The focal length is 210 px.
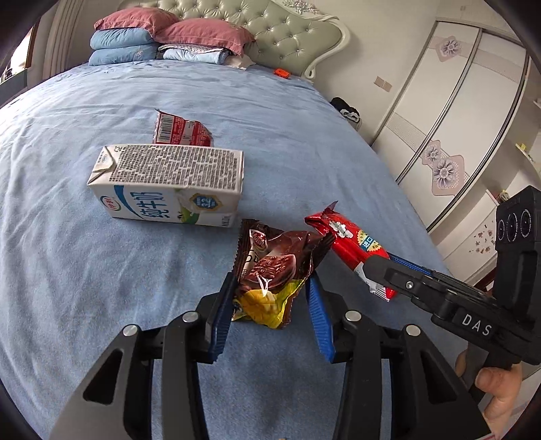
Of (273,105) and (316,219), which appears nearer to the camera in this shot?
(316,219)

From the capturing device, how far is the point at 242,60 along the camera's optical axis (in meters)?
1.032

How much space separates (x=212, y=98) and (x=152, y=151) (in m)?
0.382

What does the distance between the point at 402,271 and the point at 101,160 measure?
224 millimetres

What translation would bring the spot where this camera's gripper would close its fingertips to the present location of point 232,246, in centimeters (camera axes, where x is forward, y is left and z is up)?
(3.2, 3.1, 1.9)

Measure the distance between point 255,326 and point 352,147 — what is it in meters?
0.497

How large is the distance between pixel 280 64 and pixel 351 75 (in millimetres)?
684

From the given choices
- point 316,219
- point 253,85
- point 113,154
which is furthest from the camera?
point 253,85

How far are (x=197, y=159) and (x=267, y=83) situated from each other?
0.908 m

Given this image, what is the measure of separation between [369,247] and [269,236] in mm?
83

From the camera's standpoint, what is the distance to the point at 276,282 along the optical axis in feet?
0.366

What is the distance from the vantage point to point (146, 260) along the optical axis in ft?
0.422

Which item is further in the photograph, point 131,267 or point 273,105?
point 273,105

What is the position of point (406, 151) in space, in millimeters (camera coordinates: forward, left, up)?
(1452, -1175, 649)

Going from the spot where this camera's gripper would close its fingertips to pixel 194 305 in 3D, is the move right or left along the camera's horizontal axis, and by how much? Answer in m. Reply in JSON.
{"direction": "left", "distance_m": 0.049}

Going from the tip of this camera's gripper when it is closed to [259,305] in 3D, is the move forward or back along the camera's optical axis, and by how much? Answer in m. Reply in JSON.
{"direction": "back", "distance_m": 0.020}

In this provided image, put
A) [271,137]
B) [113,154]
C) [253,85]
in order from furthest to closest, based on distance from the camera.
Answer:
[253,85], [271,137], [113,154]

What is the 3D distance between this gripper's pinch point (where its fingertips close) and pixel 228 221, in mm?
59

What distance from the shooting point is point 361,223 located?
0.251 meters

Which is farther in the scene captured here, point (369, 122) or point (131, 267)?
point (369, 122)

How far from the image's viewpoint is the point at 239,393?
90 millimetres

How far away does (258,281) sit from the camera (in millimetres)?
113

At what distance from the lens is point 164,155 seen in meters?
0.121

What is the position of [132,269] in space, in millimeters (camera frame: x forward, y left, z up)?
(119, 96, -30)

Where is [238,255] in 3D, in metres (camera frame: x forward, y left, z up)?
(0.124, 0.020, -0.018)

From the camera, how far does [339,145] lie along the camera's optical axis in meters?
0.445

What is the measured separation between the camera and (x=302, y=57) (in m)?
1.256
